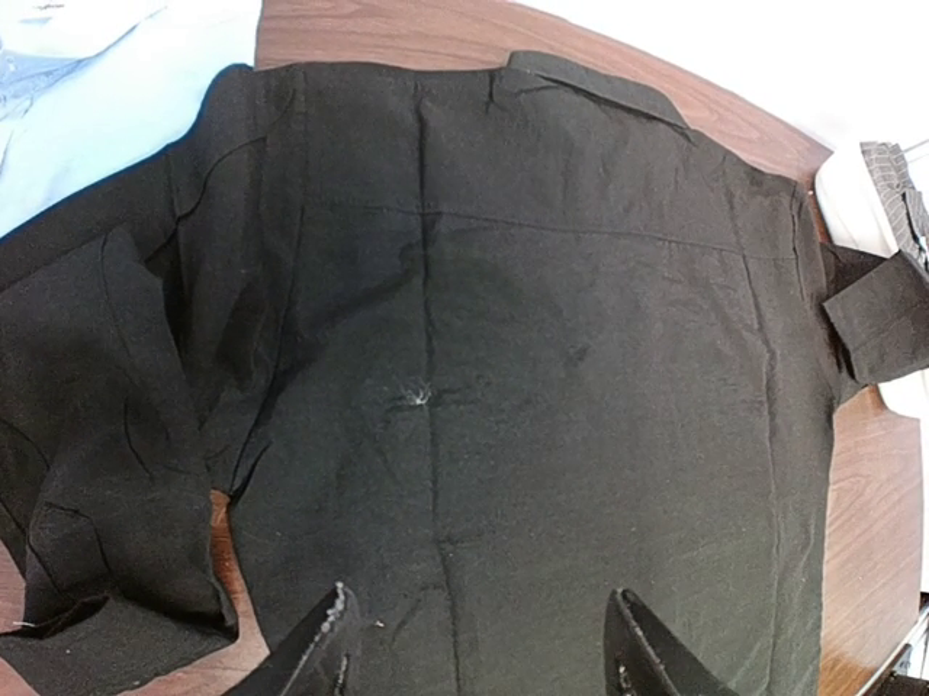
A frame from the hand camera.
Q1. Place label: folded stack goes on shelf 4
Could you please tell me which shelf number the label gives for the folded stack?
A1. The label gives shelf 4.

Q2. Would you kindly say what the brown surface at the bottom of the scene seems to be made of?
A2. It seems to be made of wood or a wood-look material.

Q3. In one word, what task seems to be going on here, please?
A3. Folding

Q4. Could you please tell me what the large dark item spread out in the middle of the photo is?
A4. A long-sleeved shirt

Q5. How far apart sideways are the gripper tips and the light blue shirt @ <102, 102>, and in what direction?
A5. Left by 180 mm.

